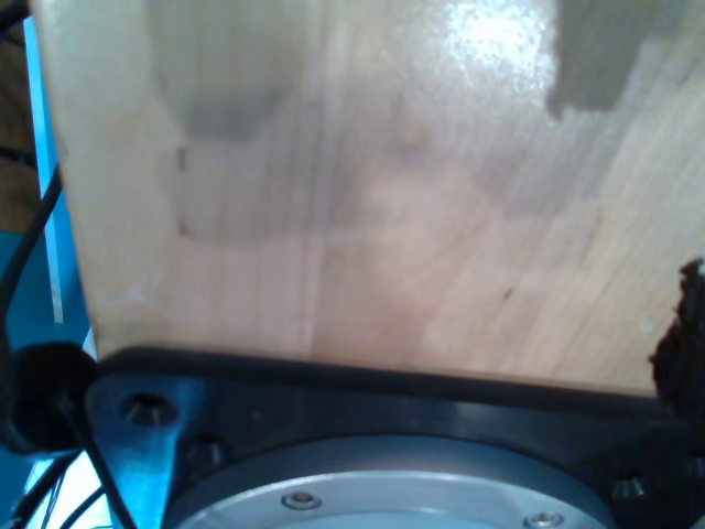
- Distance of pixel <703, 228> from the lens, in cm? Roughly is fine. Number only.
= 11
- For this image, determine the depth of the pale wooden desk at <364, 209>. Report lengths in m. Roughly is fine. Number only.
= 0.11
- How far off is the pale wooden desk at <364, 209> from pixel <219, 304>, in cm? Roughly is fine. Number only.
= 4
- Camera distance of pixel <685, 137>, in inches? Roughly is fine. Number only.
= 4
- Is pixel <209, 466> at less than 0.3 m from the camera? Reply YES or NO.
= YES
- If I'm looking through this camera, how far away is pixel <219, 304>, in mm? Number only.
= 127
